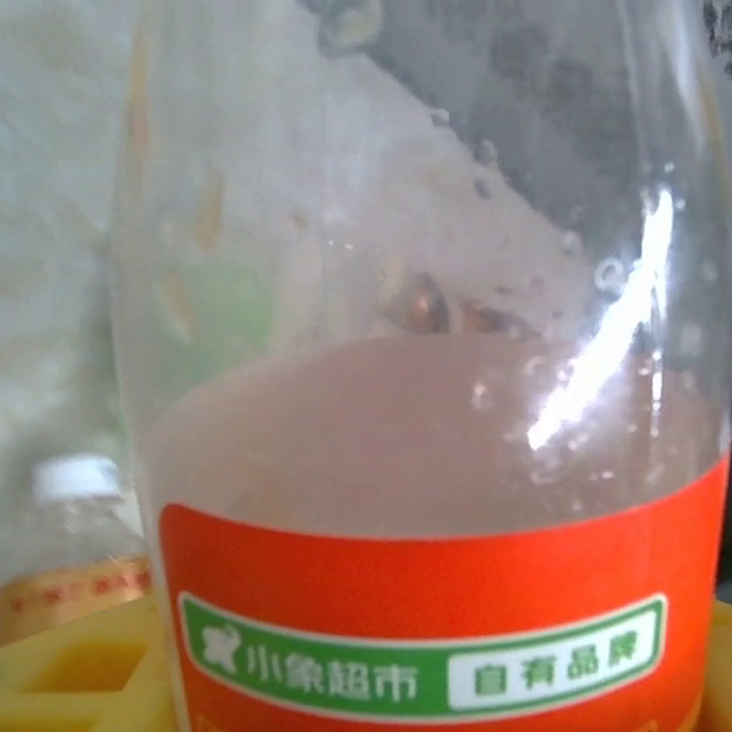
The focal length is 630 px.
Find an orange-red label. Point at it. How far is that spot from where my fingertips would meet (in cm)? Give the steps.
Where the fingertips would meet: pixel (444, 614), depth: about 9.4 cm
Orange-red label: pixel (547, 643), depth: about 4.5 cm
Ahead = object depth - fingertip depth = 4.5 - 9.4 = -4.9 cm
Right of the fingertips: about 0.7 cm
Down from the fingertips: about -1.6 cm
Straight-line distance = sqrt(ahead^2 + right^2 + down^2) = sqrt((-4.9)^2 + 0.7^2 + (-1.6)^2) = 5.2 cm
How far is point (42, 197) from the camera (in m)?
0.324
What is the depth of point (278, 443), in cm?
4.9
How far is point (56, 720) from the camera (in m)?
0.058
